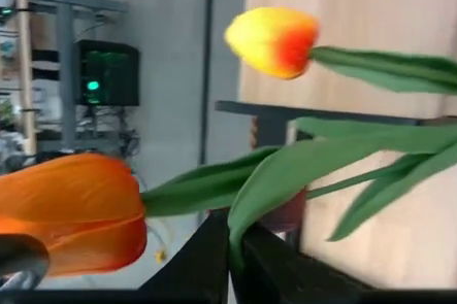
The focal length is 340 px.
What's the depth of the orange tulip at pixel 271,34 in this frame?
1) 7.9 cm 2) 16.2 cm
2) 16.2 cm
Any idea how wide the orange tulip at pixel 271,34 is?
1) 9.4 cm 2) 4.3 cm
2) 4.3 cm
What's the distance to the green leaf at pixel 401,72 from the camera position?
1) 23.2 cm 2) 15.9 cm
2) 15.9 cm
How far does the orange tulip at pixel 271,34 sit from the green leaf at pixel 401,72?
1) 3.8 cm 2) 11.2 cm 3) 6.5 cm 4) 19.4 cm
3) 6.5 cm
